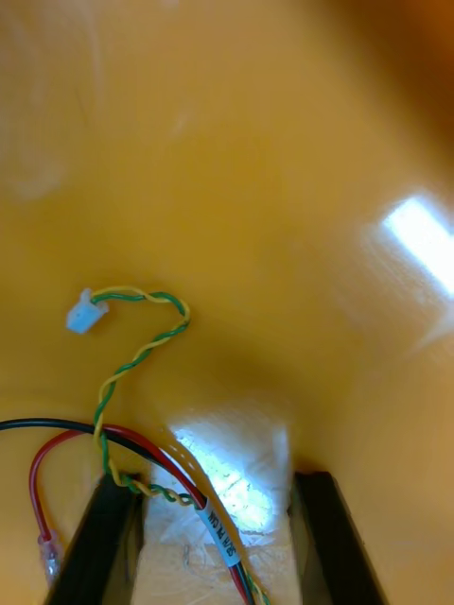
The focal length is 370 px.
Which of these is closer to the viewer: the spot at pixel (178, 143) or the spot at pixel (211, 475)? The nearer one is the spot at pixel (178, 143).
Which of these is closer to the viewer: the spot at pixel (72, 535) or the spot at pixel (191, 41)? The nearer one is the spot at pixel (191, 41).
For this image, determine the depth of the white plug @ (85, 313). Maybe 8.2 centimeters.
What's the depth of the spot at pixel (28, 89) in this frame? 6.8 centimeters, roughly.
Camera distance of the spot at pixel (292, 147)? That's 7.2 centimeters.
